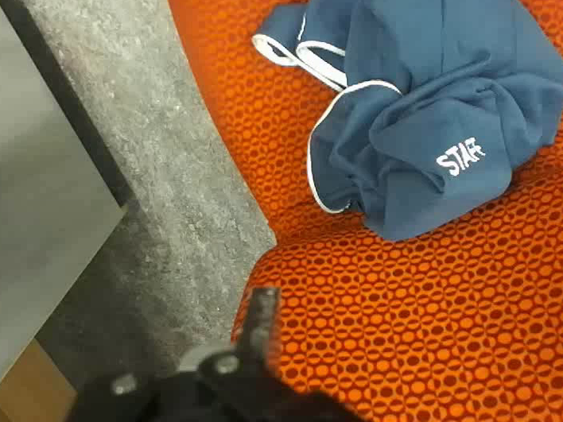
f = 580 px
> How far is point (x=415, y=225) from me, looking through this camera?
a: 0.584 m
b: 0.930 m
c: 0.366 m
a
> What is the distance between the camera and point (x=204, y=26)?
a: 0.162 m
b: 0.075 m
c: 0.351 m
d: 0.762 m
d
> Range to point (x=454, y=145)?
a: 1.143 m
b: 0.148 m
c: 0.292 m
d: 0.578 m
d
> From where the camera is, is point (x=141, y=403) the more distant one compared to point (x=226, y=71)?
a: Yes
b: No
b
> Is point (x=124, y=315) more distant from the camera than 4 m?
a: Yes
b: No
b
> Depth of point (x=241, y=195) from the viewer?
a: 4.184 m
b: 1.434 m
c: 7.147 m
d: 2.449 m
b
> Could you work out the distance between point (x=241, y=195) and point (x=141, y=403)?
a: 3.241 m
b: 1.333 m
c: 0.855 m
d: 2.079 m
b
